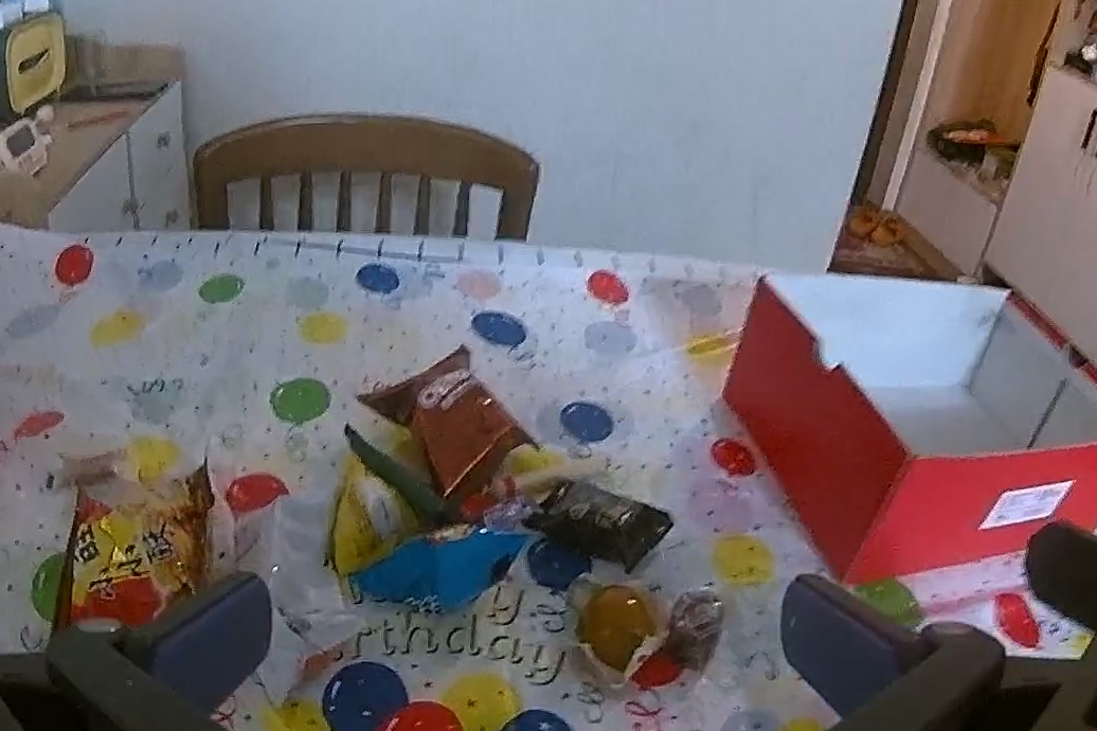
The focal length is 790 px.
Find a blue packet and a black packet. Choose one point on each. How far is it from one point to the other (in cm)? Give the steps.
Blue packet: pixel (436, 566), depth ≈ 37.0 cm
Black packet: pixel (599, 519), depth ≈ 43.1 cm
Offset in the image plane ≈ 8.4 cm
Depth offset = 43.1 − 37.0 = 6.1 cm
Straight-line distance = √(offset in the image plane² + depth offset²) = √(8.4² + 6.1²) = 10.4 cm
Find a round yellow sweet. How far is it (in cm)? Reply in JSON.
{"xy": [621, 618], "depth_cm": 38.0}
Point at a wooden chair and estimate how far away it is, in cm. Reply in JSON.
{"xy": [366, 148], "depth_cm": 93.9}
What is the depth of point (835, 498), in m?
0.45
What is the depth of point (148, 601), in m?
0.32
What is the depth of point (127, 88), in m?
1.01
